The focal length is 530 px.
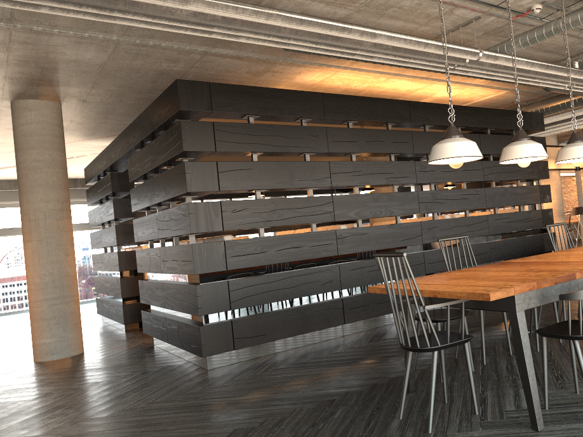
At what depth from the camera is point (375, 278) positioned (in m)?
6.18

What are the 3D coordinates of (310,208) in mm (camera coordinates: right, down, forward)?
(210, -103, 5893)

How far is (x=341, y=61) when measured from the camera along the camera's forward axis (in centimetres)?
608

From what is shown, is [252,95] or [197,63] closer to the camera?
[252,95]

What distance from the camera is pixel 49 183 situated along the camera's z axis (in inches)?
291

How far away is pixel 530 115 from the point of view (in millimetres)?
7573

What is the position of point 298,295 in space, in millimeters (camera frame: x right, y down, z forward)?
(86, 814, 5770)

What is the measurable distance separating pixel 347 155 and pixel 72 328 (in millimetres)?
3952

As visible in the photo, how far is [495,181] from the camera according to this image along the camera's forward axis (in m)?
7.30

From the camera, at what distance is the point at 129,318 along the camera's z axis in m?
8.68

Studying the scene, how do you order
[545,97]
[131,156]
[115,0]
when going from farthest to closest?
[545,97] > [131,156] > [115,0]

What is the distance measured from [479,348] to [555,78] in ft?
10.8

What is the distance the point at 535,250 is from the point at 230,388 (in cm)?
503

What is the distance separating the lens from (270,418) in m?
3.66

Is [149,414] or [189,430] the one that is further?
[149,414]

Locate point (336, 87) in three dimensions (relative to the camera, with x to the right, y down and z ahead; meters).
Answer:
(0.60, -1.76, 7.18)

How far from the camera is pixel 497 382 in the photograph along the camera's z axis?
349 cm

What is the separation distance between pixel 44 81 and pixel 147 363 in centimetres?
322

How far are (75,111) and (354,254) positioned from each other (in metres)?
4.33

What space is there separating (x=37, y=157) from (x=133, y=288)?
231 cm

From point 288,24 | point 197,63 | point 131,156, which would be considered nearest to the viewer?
point 288,24

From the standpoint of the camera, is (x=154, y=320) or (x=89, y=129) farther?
(x=89, y=129)

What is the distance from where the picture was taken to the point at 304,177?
589 cm
